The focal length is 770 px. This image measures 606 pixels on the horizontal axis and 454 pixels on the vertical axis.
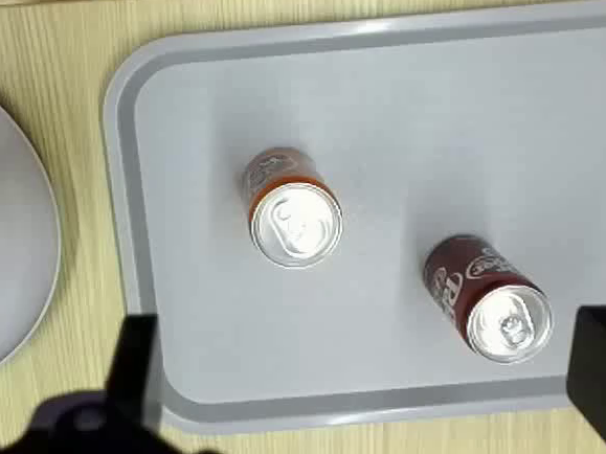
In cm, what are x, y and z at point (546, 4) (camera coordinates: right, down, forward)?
(16.1, -14.8, 54.3)

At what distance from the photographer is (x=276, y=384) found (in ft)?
1.978

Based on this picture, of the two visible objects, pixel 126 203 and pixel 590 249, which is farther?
pixel 590 249

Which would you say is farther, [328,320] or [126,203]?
[328,320]

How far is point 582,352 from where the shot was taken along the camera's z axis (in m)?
0.164

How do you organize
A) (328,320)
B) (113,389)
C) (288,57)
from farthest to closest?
(328,320) > (288,57) > (113,389)

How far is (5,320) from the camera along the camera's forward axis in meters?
0.558

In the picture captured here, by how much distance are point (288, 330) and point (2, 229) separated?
8.94 inches

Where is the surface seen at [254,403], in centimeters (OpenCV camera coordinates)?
(-3.9, 14.1, 60.5)

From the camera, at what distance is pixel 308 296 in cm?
58.5

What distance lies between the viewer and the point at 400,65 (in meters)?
0.547

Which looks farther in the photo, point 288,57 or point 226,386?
point 226,386

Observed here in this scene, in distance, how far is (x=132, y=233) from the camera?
1.788 ft

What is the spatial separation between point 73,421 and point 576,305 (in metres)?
0.556

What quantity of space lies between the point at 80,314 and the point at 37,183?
0.106 m

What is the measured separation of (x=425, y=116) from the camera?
1.831 feet

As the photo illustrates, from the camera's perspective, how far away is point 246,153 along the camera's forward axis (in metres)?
0.551

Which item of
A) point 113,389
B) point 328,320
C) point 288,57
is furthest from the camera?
point 328,320

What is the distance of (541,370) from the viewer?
62.5 centimetres

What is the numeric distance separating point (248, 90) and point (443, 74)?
13.5 centimetres

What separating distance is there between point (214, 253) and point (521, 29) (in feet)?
0.864

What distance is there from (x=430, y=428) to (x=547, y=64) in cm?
29.2

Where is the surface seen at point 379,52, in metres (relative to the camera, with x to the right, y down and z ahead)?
(0.051, -0.119, 0.542)
